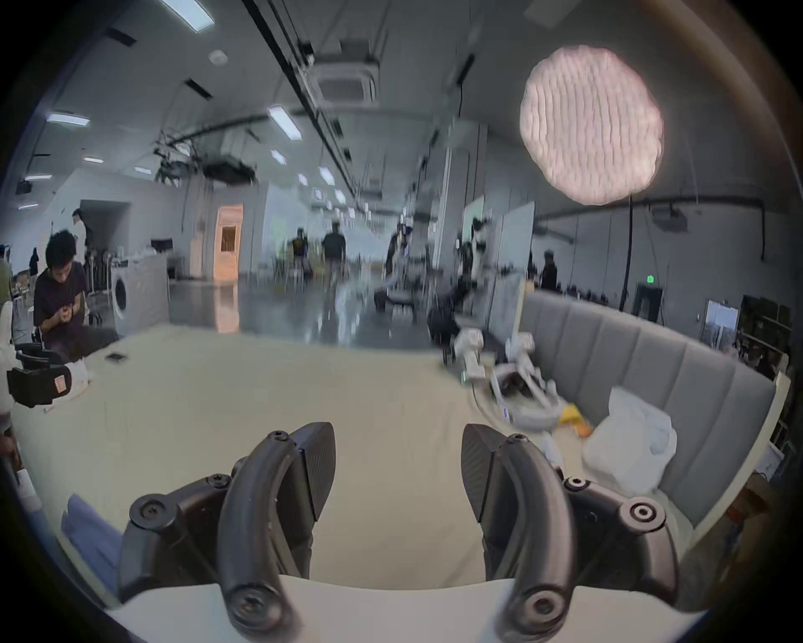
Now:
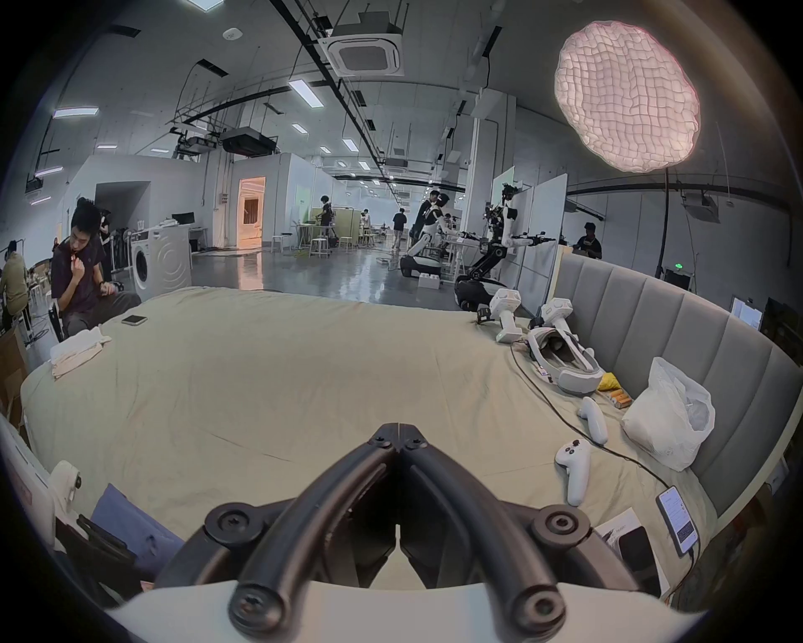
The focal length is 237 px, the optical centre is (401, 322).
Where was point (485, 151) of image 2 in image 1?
[457, 181]
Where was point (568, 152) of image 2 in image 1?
[536, 179]
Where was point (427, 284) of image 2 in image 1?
[401, 317]
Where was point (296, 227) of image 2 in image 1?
[272, 258]
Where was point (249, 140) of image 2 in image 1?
[229, 168]
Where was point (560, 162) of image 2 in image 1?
[529, 187]
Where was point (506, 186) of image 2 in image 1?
[475, 220]
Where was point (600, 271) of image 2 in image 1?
[560, 307]
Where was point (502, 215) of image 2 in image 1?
[471, 249]
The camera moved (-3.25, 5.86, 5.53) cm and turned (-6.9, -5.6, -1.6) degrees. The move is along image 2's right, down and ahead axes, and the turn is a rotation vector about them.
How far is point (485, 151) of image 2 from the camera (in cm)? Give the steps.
In image 1: (457, 181)
Lens distortion: too large to triangulate
Estimated depth ≈ 466.6 cm
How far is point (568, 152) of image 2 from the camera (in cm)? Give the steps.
In image 1: (536, 179)
Lens distortion: too large to triangulate
Estimated depth ≈ 452.0 cm
